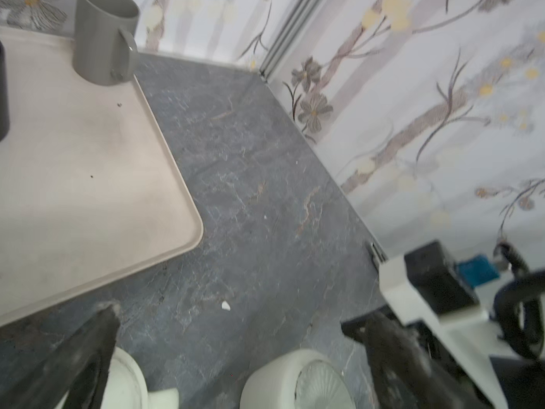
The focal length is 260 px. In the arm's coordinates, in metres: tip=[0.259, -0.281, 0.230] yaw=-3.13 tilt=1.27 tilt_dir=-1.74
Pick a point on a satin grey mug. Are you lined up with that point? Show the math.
Satin grey mug: at (101, 36)
Going straight down, the gripper lands at: (136, 377)
Gap right in the picture ≈ -0.145 m
Gap up in the picture ≈ 0.354 m
Picture right, in the arm's axes = (cos(yaw), sin(yaw)) = (cos(-3.13), sin(-3.13)) = (-1.000, -0.012)
Picture up, in the arm's axes = (-sin(yaw), cos(yaw)) = (0.012, -1.000)
Move = gap right × picture right + gap up × picture up = -0.145 × (-1.000, -0.012) + 0.354 × (0.012, -1.000) = (0.149, -0.352) m
Goal = tip + move = (0.259, -0.281) + (0.149, -0.352) = (0.408, -0.633) m
Length of the move = √(0.149² + (-0.352)²) = 0.382 m
Lined up (within 0.02 m)? 0.382 ≥ 0.02, so no
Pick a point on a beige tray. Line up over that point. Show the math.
Beige tray: at (41, 205)
Going straight down, the gripper lands at: (136, 377)
Gap right in the picture ≈ -0.119 m
Gap up in the picture ≈ 0.143 m
Picture right, in the arm's axes = (cos(yaw), sin(yaw)) = (cos(-3.13), sin(-3.13)) = (-1.000, -0.012)
Picture up, in the arm's axes = (-sin(yaw), cos(yaw)) = (0.012, -1.000)
Move = gap right × picture right + gap up × picture up = -0.119 × (-1.000, -0.012) + 0.143 × (0.012, -1.000) = (0.121, -0.142) m
Goal = tip + move = (0.259, -0.281) + (0.121, -0.142) = (0.380, -0.423) m
Length of the move = √(0.121² + (-0.142)²) = 0.187 m
Lined up before the move (within 0.02 m)? 0.187 ≥ 0.02, so no
